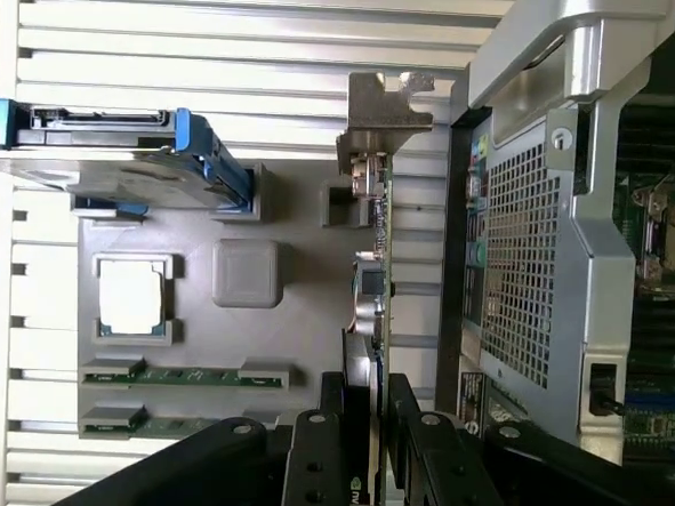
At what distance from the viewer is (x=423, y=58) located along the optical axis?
13.26 inches

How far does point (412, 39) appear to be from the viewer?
0.337 meters

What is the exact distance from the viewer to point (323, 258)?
0.330m

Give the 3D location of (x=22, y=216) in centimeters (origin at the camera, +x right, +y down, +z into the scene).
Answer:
(-23.9, -2.8, 33.4)

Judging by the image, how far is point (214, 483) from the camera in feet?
0.298

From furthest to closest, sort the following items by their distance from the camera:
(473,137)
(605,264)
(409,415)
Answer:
(473,137), (605,264), (409,415)

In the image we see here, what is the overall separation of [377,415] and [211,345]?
0.219m

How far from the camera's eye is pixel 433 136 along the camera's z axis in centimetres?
33.8

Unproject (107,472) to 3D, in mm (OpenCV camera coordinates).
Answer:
(-176, 169, 334)

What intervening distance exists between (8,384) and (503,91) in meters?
0.409

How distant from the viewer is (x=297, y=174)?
33.0 centimetres

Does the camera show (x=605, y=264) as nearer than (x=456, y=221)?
Yes

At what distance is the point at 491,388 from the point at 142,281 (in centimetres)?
24.4

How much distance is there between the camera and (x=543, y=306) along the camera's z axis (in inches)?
7.94

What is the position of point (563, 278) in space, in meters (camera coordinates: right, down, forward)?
(0.092, 0.010, 0.184)

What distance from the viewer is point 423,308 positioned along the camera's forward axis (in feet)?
1.105

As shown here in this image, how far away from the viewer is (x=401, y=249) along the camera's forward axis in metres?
0.337

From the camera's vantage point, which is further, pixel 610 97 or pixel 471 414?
pixel 471 414

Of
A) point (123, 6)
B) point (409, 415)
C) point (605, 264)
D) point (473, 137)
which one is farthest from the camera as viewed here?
point (123, 6)

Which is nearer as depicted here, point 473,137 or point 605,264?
point 605,264

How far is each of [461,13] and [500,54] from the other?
0.130 m

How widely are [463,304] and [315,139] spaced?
0.161 m

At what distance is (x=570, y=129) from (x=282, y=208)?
200 millimetres
